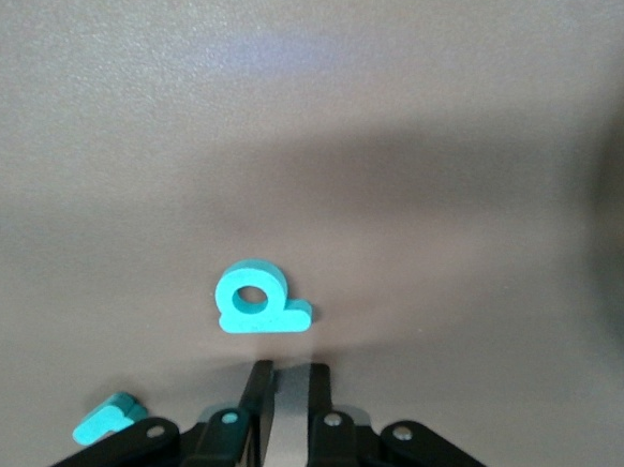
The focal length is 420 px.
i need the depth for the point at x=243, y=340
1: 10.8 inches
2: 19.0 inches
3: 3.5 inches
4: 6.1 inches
4
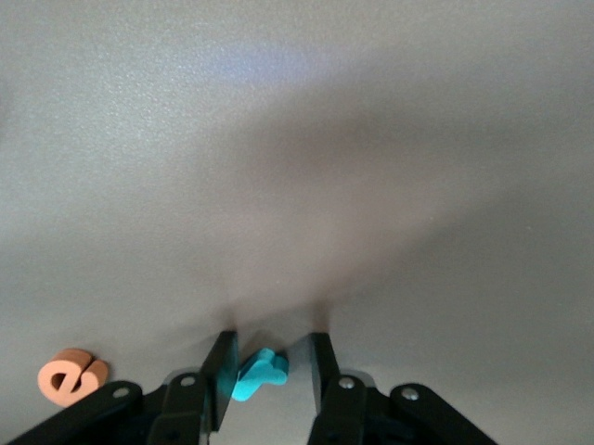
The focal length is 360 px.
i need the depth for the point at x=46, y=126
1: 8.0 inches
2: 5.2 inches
2
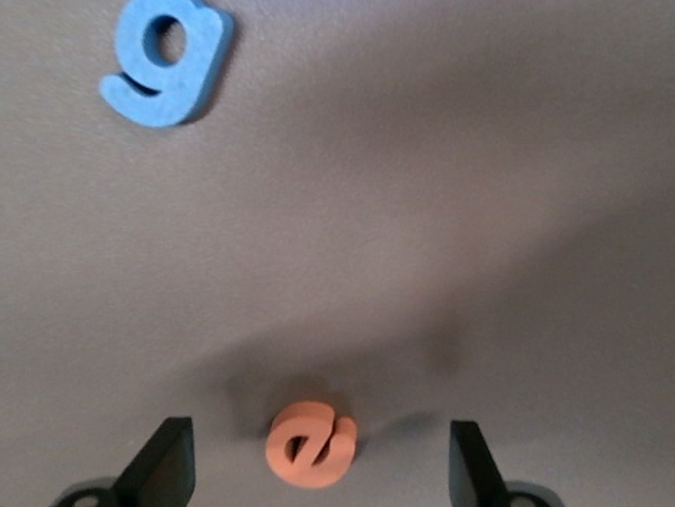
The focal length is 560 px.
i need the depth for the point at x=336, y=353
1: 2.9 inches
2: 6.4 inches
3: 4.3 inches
2
